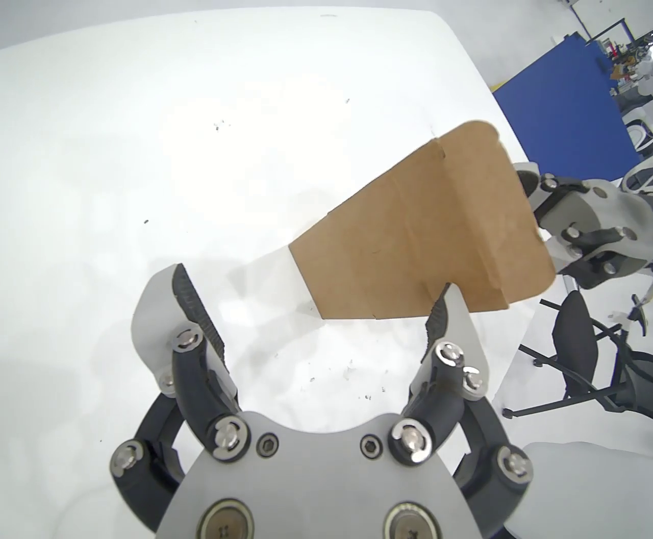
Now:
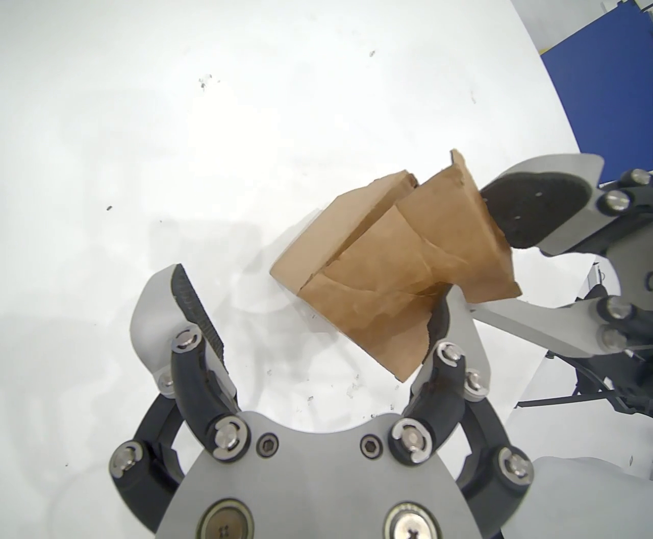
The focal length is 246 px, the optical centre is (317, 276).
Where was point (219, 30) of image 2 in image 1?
[225, 87]
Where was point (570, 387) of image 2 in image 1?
[560, 392]
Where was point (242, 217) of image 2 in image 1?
[249, 230]
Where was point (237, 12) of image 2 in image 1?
[239, 72]
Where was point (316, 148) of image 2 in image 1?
[305, 176]
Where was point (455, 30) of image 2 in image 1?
[413, 78]
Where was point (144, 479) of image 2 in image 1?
on the gripper
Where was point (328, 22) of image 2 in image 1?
[310, 78]
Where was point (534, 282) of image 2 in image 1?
hidden
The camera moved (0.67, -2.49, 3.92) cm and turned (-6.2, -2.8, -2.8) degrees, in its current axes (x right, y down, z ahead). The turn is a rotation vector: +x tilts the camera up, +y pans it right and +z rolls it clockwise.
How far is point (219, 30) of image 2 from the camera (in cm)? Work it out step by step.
Match in image 1: (225, 87)
Lens distortion: too large to triangulate
Estimated depth ≈ 17.7 cm
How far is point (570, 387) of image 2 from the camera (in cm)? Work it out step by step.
Match in image 1: (560, 392)
Lens distortion: too large to triangulate
Estimated depth ≈ 168.2 cm
